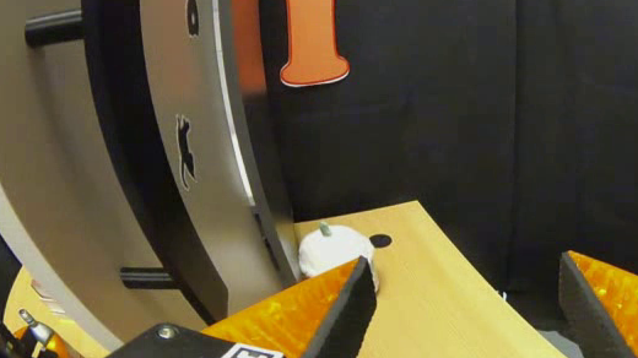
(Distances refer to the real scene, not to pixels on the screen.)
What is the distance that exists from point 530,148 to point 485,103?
0.076 m

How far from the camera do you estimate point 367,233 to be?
349mm

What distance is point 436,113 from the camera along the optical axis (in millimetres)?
355

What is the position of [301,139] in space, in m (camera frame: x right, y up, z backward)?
(-0.016, 0.040, -0.354)

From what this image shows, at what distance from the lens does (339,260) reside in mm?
247

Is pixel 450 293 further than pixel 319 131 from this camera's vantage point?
No

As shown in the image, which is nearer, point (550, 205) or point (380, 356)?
point (380, 356)

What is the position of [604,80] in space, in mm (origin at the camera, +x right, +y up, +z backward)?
(233, 85, -248)

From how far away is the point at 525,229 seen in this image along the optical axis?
407 millimetres

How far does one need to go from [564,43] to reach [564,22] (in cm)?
2.2

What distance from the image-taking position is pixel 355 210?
1.297 ft

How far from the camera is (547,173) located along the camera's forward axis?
34.9 centimetres

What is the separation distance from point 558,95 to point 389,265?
0.234 metres

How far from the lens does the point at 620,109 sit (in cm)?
24.2

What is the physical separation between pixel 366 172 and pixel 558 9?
0.255 meters

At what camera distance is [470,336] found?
0.678 ft

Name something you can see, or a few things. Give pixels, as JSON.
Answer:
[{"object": "door", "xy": [39, 124]}]
